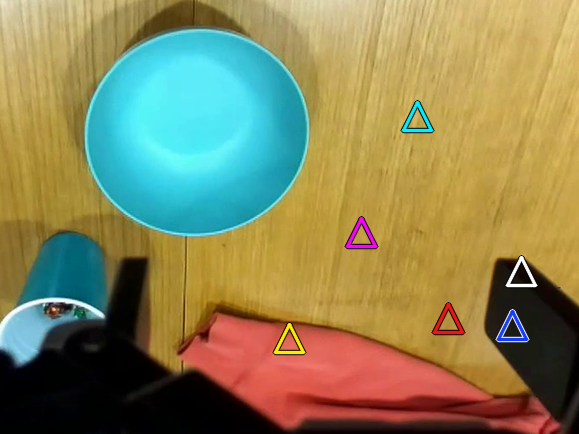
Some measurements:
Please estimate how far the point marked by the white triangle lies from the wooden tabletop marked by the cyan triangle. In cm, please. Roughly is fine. 46
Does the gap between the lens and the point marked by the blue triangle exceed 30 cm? no
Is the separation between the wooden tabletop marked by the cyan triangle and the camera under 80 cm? yes
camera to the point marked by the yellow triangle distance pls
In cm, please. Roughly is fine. 70
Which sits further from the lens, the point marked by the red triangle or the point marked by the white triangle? point marked by the red triangle
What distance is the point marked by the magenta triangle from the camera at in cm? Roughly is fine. 66
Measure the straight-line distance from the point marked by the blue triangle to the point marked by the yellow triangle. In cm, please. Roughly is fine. 56
